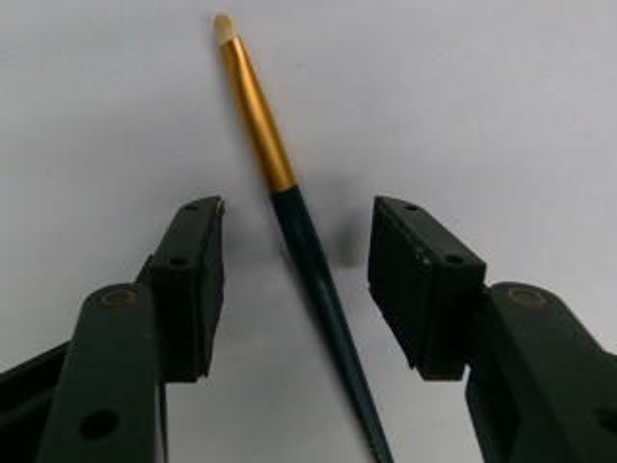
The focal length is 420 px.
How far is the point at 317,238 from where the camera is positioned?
0.351 ft

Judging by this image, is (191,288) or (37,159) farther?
(37,159)

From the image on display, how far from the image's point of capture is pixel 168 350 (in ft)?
0.236

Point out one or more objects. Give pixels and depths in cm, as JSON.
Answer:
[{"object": "brush", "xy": [286, 182], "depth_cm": 10.0}]

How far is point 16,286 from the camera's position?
9.4 centimetres

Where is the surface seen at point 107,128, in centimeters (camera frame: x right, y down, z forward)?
(-4.6, -2.3, 9.1)

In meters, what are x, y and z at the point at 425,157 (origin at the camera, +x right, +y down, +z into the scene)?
(0.030, -0.019, 0.111)

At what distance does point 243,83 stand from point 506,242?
0.084 m

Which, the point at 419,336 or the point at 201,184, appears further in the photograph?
the point at 201,184

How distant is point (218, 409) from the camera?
0.376 ft

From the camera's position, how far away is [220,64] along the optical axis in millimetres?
94

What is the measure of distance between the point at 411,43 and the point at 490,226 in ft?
0.176

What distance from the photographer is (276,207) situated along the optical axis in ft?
0.336

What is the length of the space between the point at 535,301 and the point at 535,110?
0.067m

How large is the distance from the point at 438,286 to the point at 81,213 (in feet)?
0.260

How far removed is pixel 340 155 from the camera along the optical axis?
106 millimetres

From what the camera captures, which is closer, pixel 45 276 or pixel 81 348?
pixel 81 348

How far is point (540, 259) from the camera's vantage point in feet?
0.417
